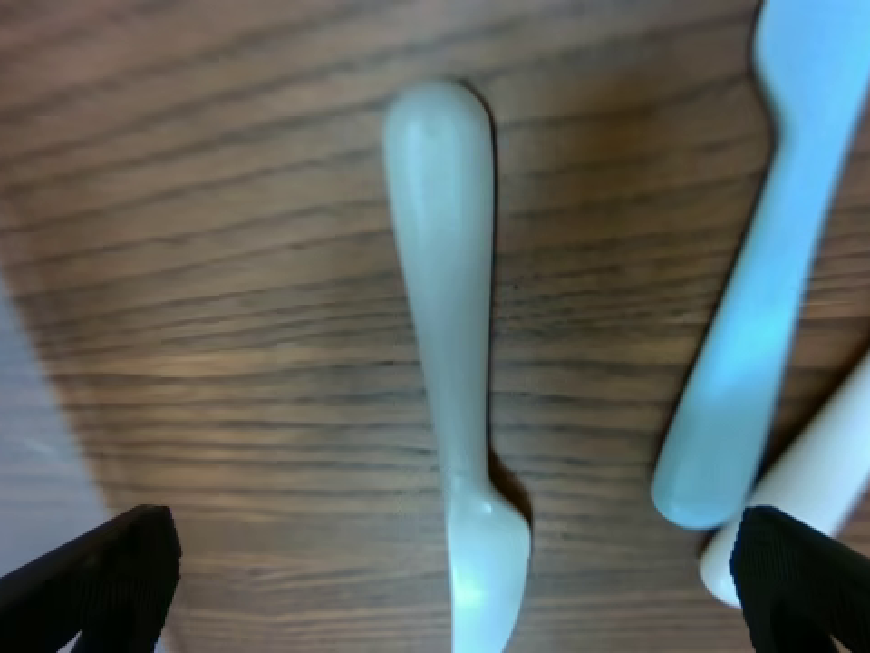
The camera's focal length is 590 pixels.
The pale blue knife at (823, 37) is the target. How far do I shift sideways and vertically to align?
right 6.9 centimeters / up 7.5 centimeters
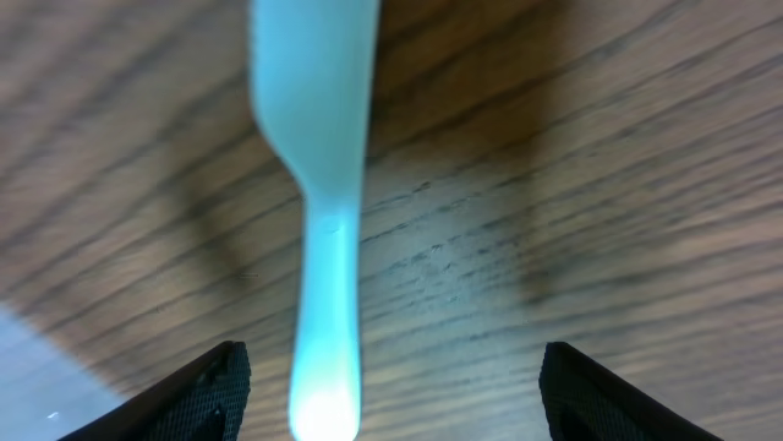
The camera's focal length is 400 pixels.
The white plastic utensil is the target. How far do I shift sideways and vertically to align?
left 1.4 centimeters / up 7.2 centimeters
